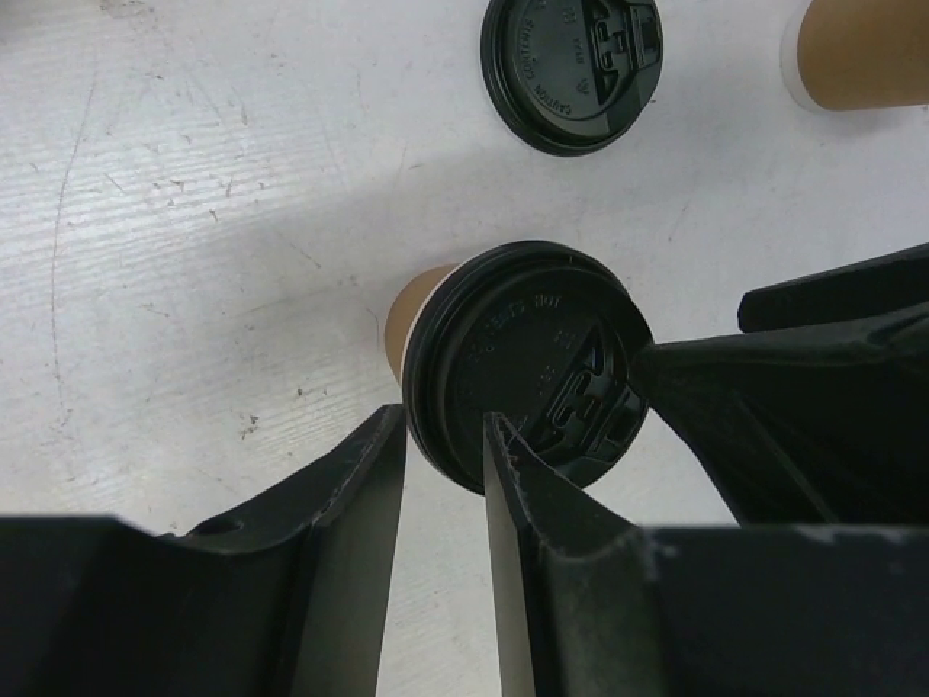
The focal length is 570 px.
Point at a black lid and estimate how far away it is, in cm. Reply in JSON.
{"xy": [572, 66], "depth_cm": 25.9}
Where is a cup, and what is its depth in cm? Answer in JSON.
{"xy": [852, 54], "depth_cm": 27.8}
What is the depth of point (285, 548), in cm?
5.9
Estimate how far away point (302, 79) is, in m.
0.24
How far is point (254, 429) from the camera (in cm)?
25.9
